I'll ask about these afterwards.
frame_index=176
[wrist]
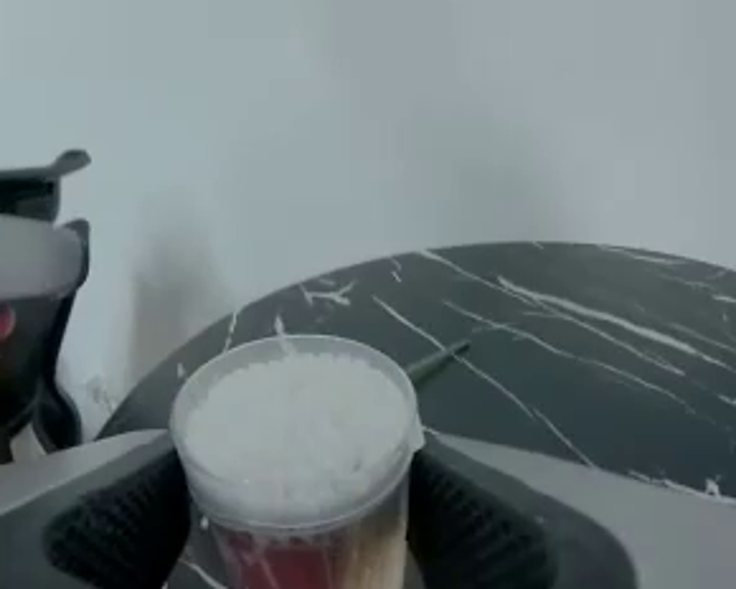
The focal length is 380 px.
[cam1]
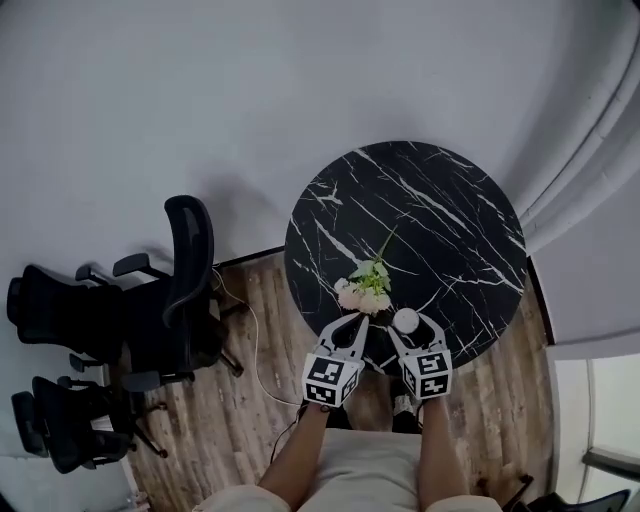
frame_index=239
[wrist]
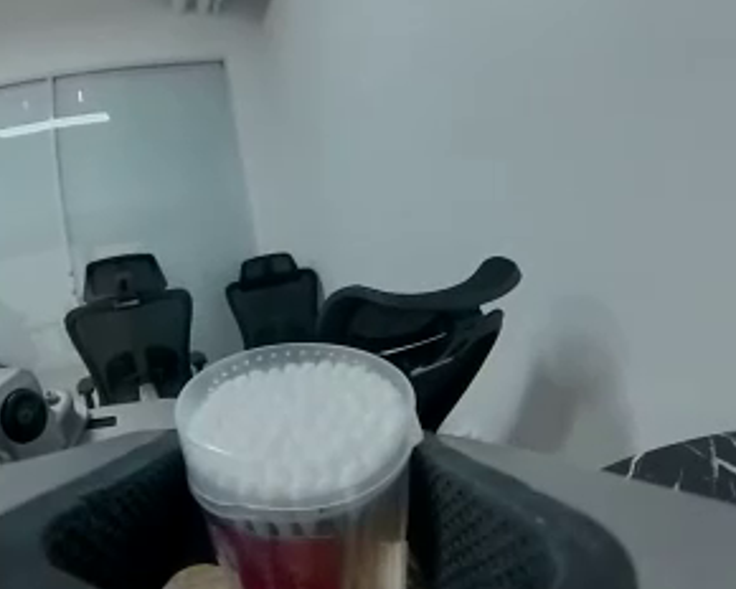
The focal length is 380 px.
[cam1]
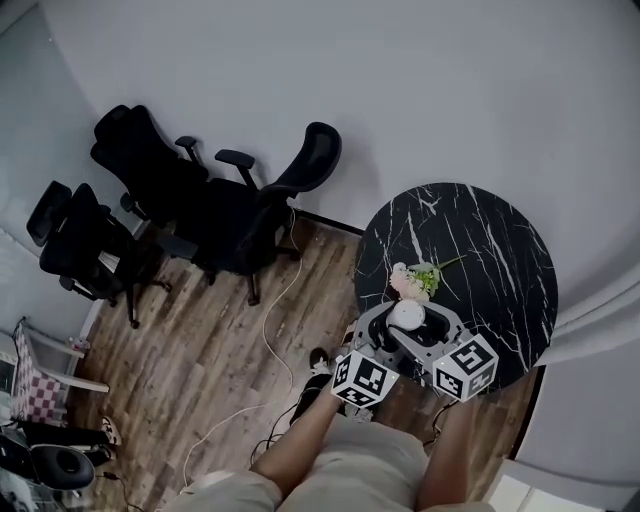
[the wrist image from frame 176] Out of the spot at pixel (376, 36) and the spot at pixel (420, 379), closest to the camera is the spot at pixel (420, 379).
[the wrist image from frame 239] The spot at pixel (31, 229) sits 165.2 centimeters from the camera.
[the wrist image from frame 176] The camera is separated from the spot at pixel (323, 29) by 58.8 centimeters.
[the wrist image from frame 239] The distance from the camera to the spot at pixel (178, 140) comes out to 200.6 centimeters.
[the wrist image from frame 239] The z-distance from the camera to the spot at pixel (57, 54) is 156.1 centimeters.
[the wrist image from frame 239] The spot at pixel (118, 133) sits 182.7 centimeters from the camera.
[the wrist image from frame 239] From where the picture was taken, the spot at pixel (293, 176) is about 218.8 centimeters away.
